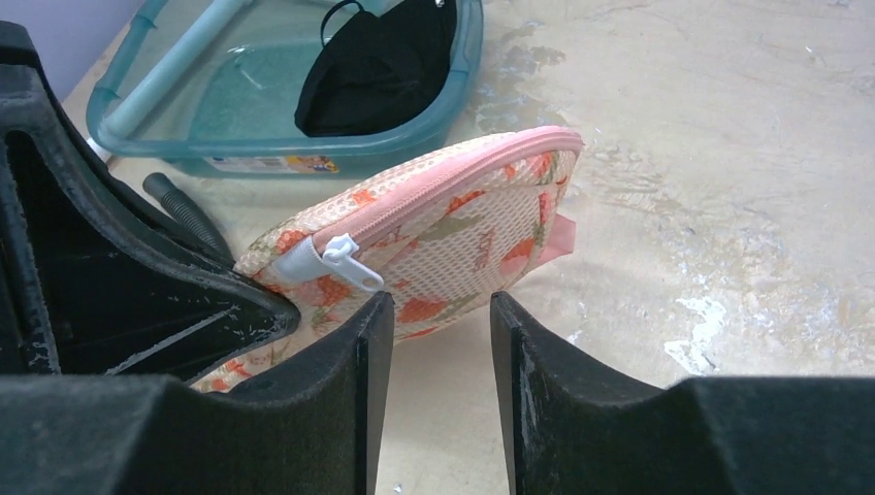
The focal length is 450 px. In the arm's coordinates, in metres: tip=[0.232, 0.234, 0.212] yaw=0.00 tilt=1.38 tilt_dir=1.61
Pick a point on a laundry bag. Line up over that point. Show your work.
Laundry bag: at (432, 234)
Spot straight below the gripper: (496, 401)
Offset right in the image ≈ 0.000 m
Offset up in the image ≈ 0.018 m
Image right, in the arm's axes = (cos(yaw), sin(yaw)) = (cos(0.00), sin(0.00)) = (1.000, 0.000)
Image up, in the arm's axes = (-sin(yaw), cos(yaw)) = (0.000, 1.000)
Move = offset right × image right + offset up × image up = 0.000 × (1.000, 0.000) + 0.018 × (0.000, 1.000) = (0.000, 0.018) m
Goal = tip + move = (0.232, 0.234) + (0.000, 0.018) = (0.232, 0.252) m
Length of the move = √(0.000² + 0.018²) = 0.018 m
Already lined up (within 0.02 m)? 0.018 < 0.02, so yes
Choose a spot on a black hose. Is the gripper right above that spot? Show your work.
Black hose: at (181, 206)
Spot straight below the gripper: (496, 401)
Offset right in the image ≈ -0.287 m
Offset up in the image ≈ 0.180 m
Image right, in the arm's axes = (cos(yaw), sin(yaw)) = (cos(0.00), sin(0.00)) = (1.000, 0.000)
Image up, in the arm's axes = (-sin(yaw), cos(yaw)) = (0.000, 1.000)
Move = offset right × image right + offset up × image up = -0.287 × (1.000, 0.000) + 0.180 × (0.000, 1.000) = (-0.287, 0.180) m
Goal = tip + move = (0.232, 0.234) + (-0.287, 0.180) = (-0.055, 0.414) m
Length of the move = √((-0.287)² + 0.180²) = 0.339 m
Lined up (within 0.02 m)? 0.339 ≥ 0.02, so no
